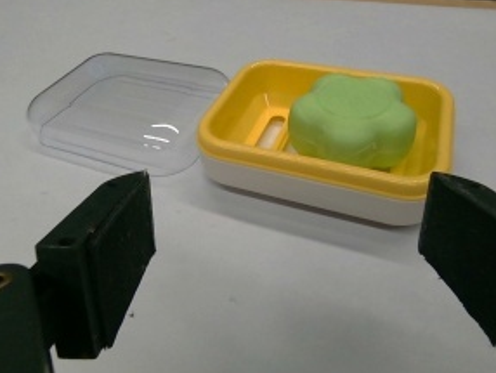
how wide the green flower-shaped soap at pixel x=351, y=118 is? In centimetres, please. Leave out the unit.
6.1

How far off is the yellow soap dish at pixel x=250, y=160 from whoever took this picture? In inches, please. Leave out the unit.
7.4

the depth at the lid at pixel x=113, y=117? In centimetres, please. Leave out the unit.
27.9

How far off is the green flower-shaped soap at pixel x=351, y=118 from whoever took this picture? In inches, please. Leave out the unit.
7.2

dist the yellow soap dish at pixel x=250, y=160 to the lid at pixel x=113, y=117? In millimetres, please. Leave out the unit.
141

